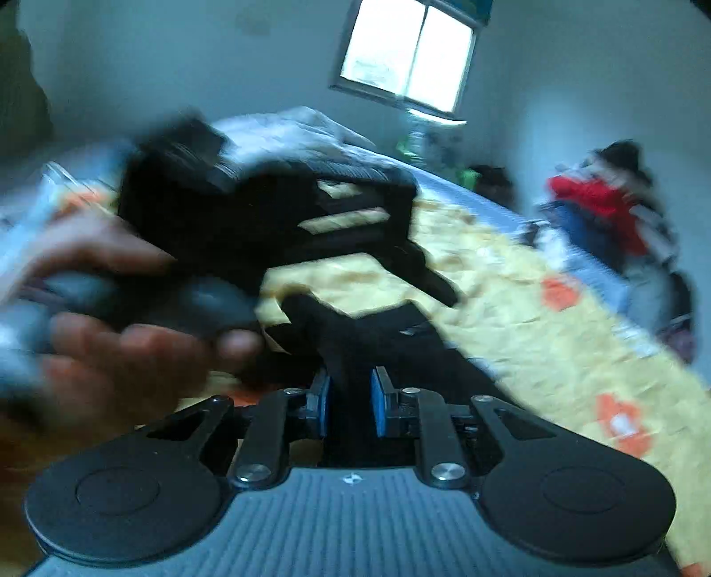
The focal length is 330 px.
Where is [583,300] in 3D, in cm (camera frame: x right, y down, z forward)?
(44.6, 0.2, 53.1)

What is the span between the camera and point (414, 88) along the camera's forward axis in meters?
2.09

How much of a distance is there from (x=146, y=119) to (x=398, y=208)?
2.06 metres

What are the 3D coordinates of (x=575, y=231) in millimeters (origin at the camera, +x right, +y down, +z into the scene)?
(1161, -351, 1421)

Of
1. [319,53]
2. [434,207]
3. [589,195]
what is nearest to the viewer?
[434,207]

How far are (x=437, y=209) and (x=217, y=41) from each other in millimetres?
1739

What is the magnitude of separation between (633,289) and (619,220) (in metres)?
0.39

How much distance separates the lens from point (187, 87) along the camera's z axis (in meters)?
1.47

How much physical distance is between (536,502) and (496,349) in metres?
0.31

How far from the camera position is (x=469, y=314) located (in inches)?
15.03

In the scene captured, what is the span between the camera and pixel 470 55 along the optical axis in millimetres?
2043

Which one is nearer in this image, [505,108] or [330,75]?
[330,75]

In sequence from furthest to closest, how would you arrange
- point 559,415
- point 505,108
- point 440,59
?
1. point 505,108
2. point 440,59
3. point 559,415

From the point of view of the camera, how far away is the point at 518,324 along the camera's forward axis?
38.8 cm

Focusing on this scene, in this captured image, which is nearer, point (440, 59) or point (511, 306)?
point (511, 306)

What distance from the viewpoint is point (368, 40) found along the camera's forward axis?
1.75 m

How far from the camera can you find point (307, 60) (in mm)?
1674

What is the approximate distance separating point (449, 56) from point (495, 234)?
7.265 ft

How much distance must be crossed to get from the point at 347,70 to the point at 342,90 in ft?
0.50

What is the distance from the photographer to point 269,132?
1031 millimetres

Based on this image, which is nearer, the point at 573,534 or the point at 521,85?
the point at 573,534

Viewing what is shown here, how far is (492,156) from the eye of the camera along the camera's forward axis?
2.62 meters

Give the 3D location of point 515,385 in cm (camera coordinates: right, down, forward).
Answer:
(15.5, 8.2, 28.2)
